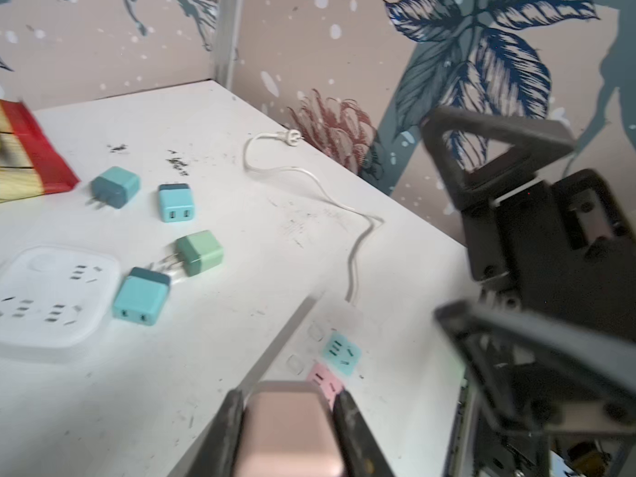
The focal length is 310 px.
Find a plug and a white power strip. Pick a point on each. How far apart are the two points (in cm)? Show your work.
Plug: at (175, 193), depth ≈ 41.1 cm
White power strip: at (41, 307), depth ≈ 26.3 cm
Offset across the image ≈ 12.4 cm
Depth offset = 41.1 - 26.3 = 14.8 cm
Distance = √(offset across the image² + depth offset²) = √(12.4² + 14.8²) = 19.3 cm
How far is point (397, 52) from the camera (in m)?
0.54
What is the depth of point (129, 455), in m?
0.24
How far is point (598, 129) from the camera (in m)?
0.44
